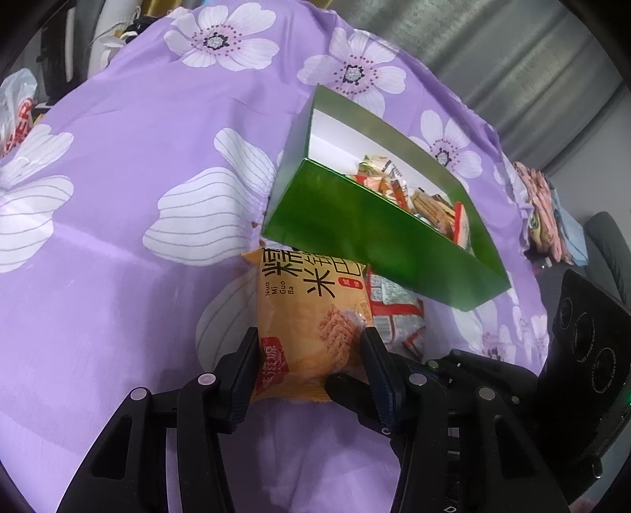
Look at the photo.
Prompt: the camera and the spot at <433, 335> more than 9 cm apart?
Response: Yes.

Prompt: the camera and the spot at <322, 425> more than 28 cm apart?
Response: No.

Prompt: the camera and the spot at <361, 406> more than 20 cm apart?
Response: No.

